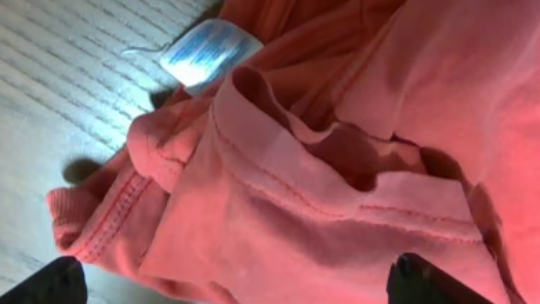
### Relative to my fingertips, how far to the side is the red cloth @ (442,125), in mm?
right: 65 millimetres

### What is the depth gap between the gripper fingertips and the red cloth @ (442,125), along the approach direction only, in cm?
5.5 centimetres

